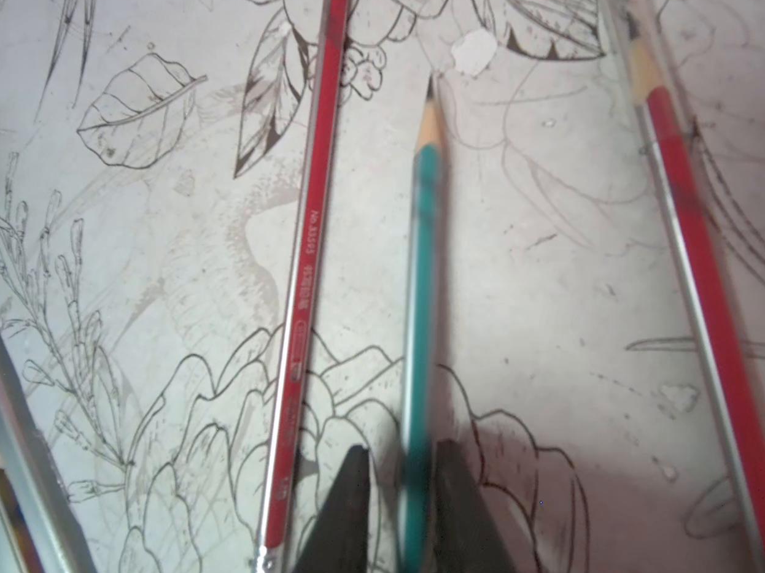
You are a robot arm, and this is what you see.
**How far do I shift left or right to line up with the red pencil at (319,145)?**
Left: 2 cm

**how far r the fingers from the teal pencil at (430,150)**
7 cm

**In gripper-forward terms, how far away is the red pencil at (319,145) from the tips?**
5 cm

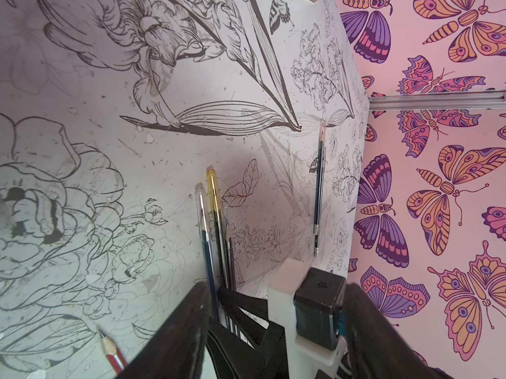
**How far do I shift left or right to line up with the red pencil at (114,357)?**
Left: 11 cm

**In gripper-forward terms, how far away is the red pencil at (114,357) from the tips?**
3 cm

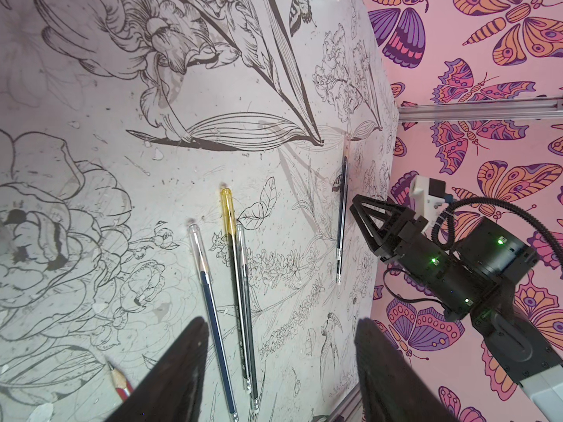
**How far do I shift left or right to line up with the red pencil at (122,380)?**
Left: 10 cm

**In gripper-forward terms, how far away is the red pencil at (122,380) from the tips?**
3 cm

